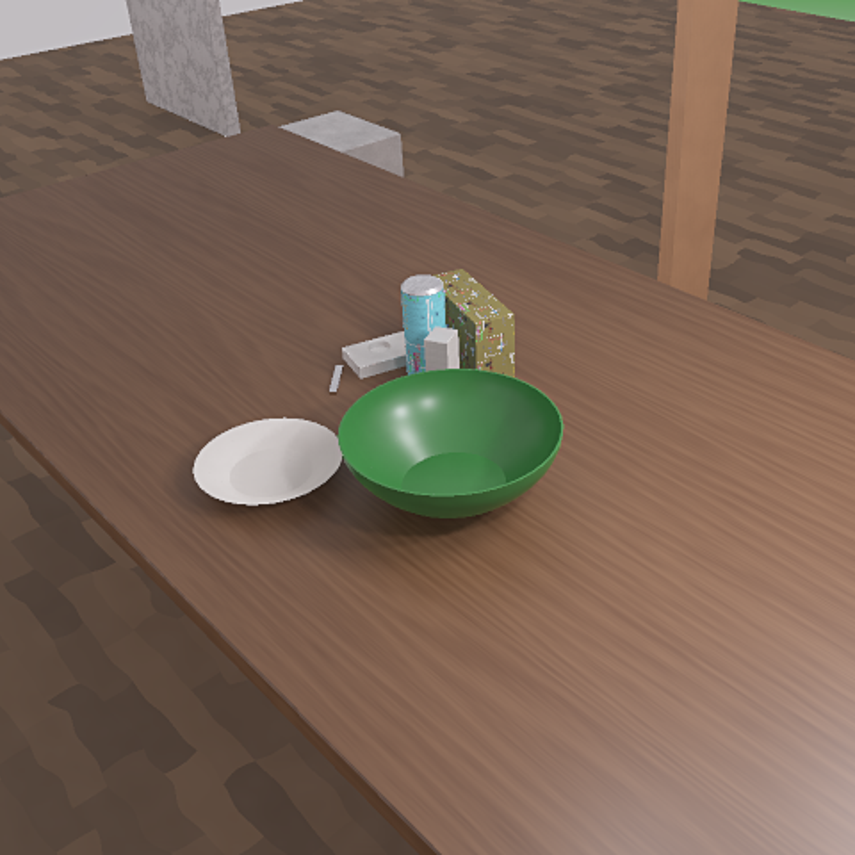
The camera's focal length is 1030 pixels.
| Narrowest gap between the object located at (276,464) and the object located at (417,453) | 3.1 centimeters |
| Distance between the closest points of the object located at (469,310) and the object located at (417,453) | 8.0 centimeters |
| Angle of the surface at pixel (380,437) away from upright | 43 degrees |
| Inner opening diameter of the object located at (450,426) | 23.7 centimeters |
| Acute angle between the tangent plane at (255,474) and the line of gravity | 90 degrees |
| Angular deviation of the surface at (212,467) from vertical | 60 degrees |
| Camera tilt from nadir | 56 degrees |
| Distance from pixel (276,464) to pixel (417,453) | 16.2 centimeters |
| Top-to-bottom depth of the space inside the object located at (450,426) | 7.6 centimeters |
